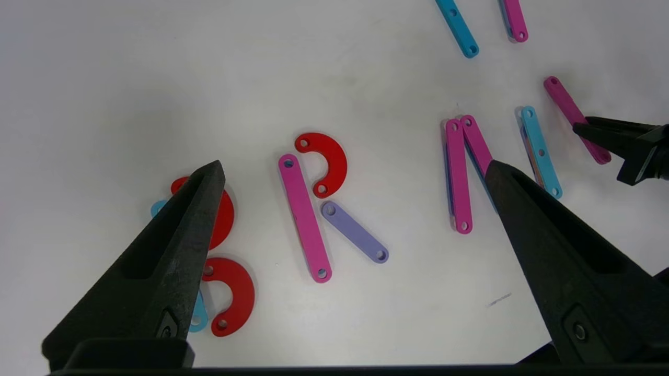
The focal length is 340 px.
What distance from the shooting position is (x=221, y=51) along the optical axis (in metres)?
0.341

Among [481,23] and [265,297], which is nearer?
[265,297]

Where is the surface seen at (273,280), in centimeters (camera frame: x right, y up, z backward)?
(-5.6, -9.3, -32.7)

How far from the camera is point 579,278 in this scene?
0.080 m

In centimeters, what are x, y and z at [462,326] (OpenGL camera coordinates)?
(14.5, -15.6, -37.1)

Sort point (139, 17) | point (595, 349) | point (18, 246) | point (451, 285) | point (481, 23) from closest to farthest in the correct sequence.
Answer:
point (595, 349)
point (18, 246)
point (139, 17)
point (451, 285)
point (481, 23)

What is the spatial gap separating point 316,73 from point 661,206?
19.97 inches

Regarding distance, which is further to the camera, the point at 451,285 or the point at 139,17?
the point at 451,285

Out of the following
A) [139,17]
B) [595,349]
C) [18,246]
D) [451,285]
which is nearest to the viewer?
[595,349]

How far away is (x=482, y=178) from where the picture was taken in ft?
1.292

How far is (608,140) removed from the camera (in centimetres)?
36.6

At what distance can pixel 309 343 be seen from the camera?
32.9 centimetres

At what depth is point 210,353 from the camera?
0.306 metres

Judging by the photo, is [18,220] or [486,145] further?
[486,145]

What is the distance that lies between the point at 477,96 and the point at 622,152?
15.8cm

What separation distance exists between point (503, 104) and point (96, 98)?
44.5 centimetres

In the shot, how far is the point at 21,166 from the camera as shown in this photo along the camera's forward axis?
28.8cm

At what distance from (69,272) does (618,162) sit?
0.647 metres

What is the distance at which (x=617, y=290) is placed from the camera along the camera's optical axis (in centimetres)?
7.4

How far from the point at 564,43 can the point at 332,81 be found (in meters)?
0.338

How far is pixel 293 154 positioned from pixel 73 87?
0.209m

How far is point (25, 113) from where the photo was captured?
0.293 m

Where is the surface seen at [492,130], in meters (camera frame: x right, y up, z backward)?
(0.197, 0.067, -0.408)
